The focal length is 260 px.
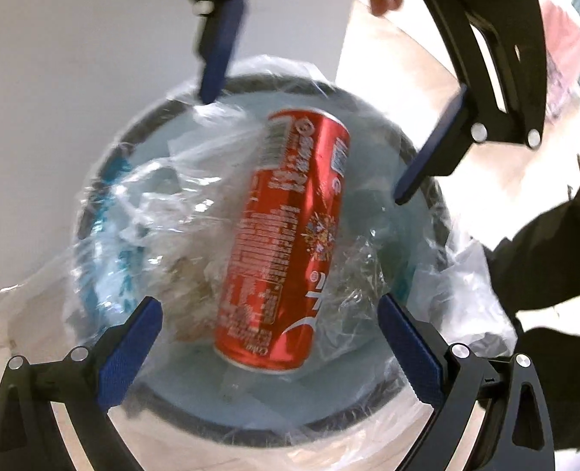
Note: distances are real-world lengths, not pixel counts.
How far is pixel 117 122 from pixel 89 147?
0.042 m

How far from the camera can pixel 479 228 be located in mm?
468

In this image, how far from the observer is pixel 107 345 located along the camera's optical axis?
0.066 meters

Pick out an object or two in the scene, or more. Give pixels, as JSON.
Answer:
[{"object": "red Coca-Cola can", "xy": [284, 245]}, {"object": "dark sleeve", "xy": [551, 245]}, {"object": "round trash bin", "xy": [314, 427]}, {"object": "white wall", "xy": [57, 95]}]

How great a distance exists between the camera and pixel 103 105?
0.566ft

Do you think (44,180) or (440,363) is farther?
(44,180)

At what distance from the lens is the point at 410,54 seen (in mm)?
610

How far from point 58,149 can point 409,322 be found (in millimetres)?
306

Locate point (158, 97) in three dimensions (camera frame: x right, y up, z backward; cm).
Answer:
(-12.6, 13.4, -20.7)

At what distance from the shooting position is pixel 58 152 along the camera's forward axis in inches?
6.93

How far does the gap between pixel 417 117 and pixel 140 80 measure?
585 mm

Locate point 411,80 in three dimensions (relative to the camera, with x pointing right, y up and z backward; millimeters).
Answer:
(338, 414, -571)

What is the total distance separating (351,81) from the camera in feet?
1.821

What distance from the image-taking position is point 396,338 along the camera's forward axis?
91 millimetres

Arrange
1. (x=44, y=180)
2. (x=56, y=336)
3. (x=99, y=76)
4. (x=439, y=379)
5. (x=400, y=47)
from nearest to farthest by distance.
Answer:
1. (x=439, y=379)
2. (x=99, y=76)
3. (x=44, y=180)
4. (x=56, y=336)
5. (x=400, y=47)

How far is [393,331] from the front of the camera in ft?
0.308

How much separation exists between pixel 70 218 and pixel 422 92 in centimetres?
80.3

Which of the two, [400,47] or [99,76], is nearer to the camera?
[99,76]
